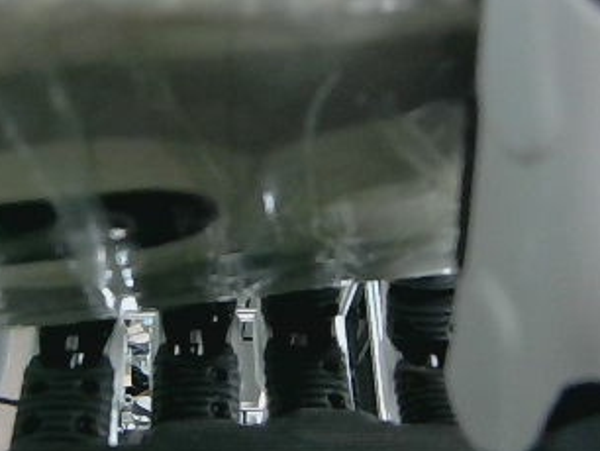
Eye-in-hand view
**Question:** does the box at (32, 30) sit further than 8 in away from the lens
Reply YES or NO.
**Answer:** NO.

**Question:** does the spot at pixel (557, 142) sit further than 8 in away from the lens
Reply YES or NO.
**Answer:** NO.

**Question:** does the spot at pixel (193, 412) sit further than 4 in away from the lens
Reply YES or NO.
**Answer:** YES.

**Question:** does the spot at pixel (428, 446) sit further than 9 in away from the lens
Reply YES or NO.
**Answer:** NO.

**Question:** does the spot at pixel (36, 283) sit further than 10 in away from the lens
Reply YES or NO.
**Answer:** NO.

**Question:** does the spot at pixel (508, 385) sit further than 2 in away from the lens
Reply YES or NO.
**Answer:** YES.

